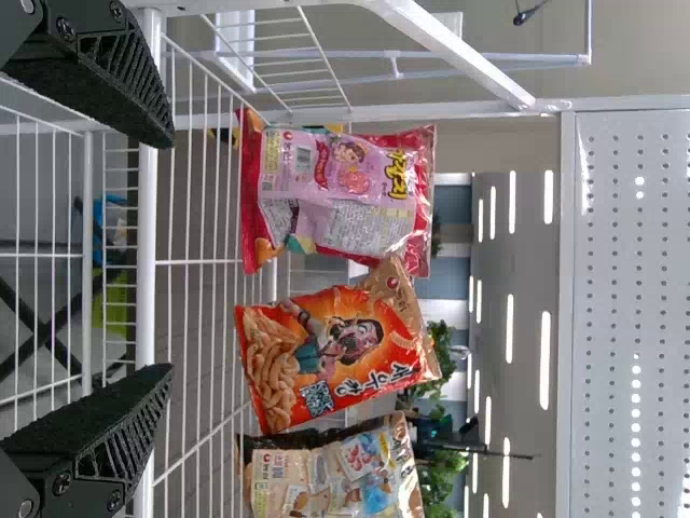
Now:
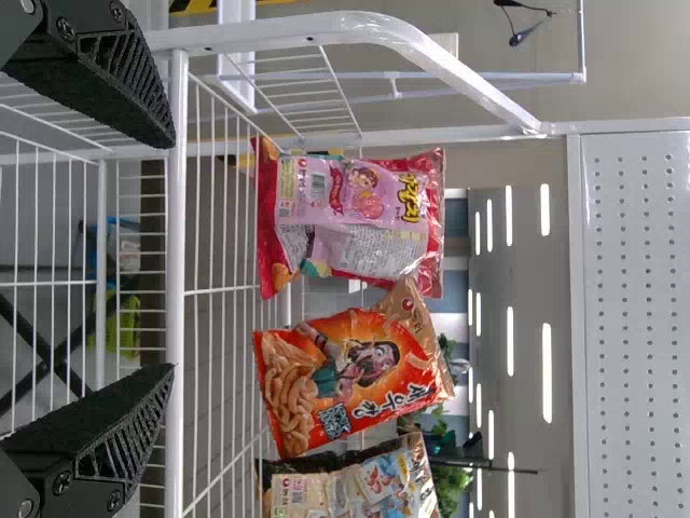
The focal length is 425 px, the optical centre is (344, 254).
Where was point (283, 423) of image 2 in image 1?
[264, 399]
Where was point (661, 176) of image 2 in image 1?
[657, 156]
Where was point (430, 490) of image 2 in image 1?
[411, 468]
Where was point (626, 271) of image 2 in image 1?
[617, 253]
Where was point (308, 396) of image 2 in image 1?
[290, 372]
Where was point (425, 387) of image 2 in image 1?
[408, 367]
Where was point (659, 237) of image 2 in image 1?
[652, 220]
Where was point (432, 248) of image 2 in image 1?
[420, 226]
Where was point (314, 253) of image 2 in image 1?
[298, 228]
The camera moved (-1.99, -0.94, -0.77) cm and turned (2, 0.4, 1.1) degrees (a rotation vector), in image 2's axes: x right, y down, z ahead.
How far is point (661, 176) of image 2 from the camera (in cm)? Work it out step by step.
Same point in image 1: (657, 156)
Lens distortion: small
Without the rotation = (657, 156) rotated by (-2, -0.4, -1.1) degrees = (648, 166)
Parallax in x = 648 - 661 = -13 px
Pixels from centre = 648 - 344 = 304 px
Depth = (focal length × move right - pixels from centre × move ahead) / parallax = (425 × (-1.99) - 304 × (-0.77)) / (-13) = (-845.75 - (-234.08)) / (-13) = -611.67 / (-13) = 47.1 cm
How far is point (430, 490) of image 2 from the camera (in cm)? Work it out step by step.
Same point in image 1: (411, 468)
Lens distortion: small
Without the rotation = (411, 468) rotated by (-2, -0.4, -1.1) degrees = (413, 485)
Parallax in x = 413 - 430 = -17 px
Pixels from centre = 413 - 344 = 69 px
Depth = (focal length × move right - pixels from centre × move ahead) / parallax = (425 × (-1.99) - 69 × (-0.77)) / (-17) = (-845.75 - (-53.13)) / (-17) = -792.62 / (-17) = 46.6 cm
